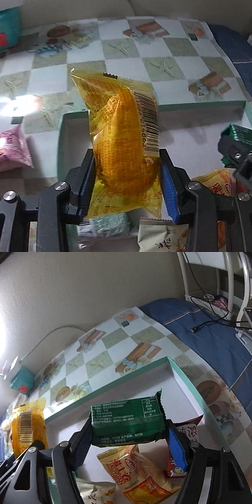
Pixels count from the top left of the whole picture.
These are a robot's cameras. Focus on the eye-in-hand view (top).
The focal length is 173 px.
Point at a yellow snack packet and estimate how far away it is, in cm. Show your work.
Pixel: (123, 130)
Endpoints: (92, 146), (159, 139)
Span in pixels = √((159 − 92)² + (146 − 139)²) = 67 px
Real span ≈ 4.4 cm
Depth = focal length × real span ÷ span in pixels = 173 × 4.4 ÷ 67 = 11.4 cm
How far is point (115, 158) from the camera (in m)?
0.10
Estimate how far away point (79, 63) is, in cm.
28.1
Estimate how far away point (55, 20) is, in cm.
33.7
